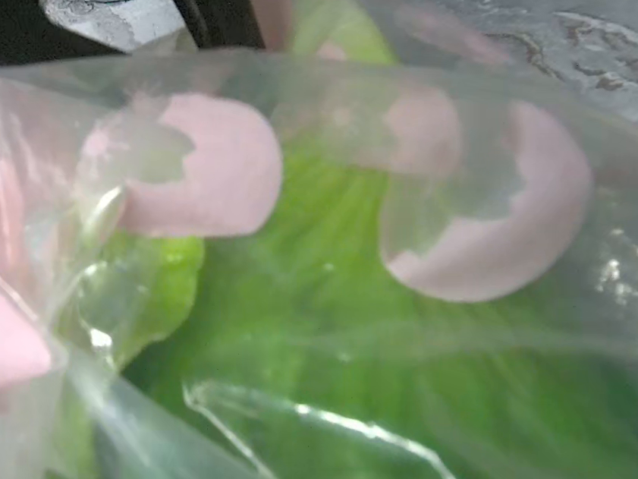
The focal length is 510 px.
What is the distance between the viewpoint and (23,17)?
8.1cm

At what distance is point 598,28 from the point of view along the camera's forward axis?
0.229 meters

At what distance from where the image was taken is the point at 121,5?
11.83 inches

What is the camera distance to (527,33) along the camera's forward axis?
0.233 meters

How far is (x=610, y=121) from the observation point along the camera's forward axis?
19.3 centimetres
